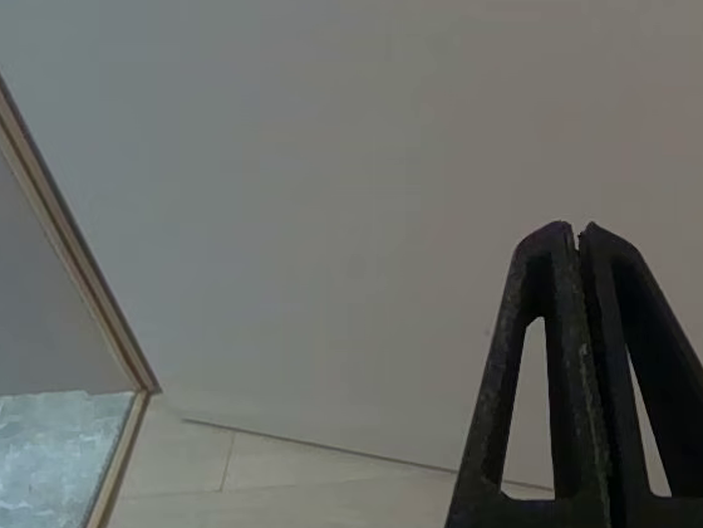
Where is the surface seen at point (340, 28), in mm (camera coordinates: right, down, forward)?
(-7, -182, 649)

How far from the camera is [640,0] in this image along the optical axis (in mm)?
532

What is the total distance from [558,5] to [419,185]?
209 mm

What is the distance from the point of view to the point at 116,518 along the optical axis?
1.040 m

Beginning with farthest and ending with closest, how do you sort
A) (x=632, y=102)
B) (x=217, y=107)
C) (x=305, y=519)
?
1. (x=305, y=519)
2. (x=217, y=107)
3. (x=632, y=102)

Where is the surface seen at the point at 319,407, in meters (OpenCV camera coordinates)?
(-0.038, 0.175, 1.000)

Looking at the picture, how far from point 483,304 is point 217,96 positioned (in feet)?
0.995

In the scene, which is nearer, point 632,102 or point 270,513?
point 632,102

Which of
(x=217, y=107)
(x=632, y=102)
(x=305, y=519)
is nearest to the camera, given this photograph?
(x=632, y=102)

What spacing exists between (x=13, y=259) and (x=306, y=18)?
553mm

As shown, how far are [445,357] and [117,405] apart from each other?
52.4cm

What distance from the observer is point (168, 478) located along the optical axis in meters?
1.069

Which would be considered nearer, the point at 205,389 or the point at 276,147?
the point at 276,147

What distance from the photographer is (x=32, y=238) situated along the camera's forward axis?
3.297ft

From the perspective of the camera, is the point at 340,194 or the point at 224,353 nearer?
the point at 340,194

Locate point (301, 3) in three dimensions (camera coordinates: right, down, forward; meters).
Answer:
(-0.037, -0.200, 0.649)

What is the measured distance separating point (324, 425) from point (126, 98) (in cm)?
45.1

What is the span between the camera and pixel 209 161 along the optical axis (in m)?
0.803

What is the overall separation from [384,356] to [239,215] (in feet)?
0.697

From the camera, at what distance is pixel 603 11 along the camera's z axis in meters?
0.549

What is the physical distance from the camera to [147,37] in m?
0.734

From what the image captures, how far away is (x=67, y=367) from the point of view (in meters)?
1.164

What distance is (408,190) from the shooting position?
2.378 ft
